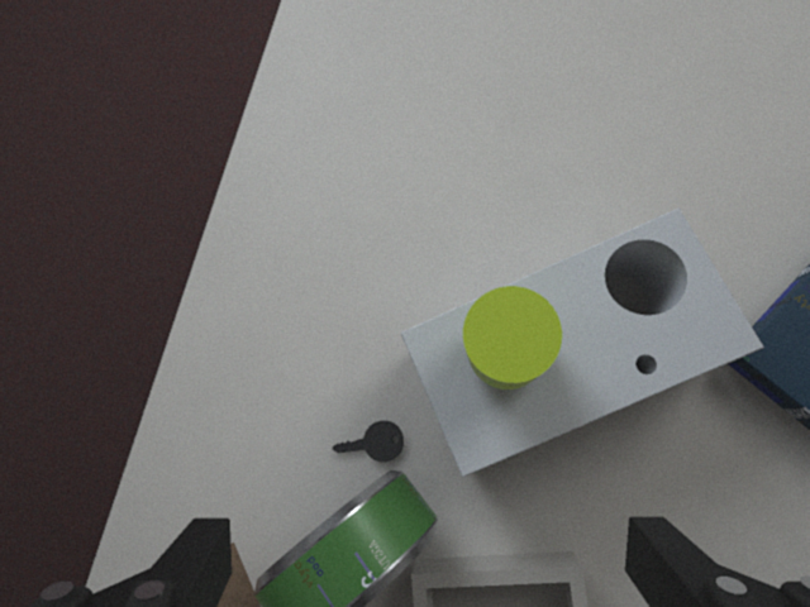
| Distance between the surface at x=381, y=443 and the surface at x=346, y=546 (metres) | 0.09 |
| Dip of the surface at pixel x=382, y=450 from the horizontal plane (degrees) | 0 |
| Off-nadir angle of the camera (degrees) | 14 |
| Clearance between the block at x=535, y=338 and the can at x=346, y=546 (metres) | 0.02 |
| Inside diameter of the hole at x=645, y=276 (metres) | 0.04 |
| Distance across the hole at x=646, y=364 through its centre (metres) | 0.01 |
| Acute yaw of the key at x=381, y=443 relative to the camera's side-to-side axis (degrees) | 29 |
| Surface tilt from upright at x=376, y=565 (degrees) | 62 |
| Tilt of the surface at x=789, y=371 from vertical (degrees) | 90 |
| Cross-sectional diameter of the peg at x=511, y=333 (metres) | 0.04 |
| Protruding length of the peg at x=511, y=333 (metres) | 0.05 |
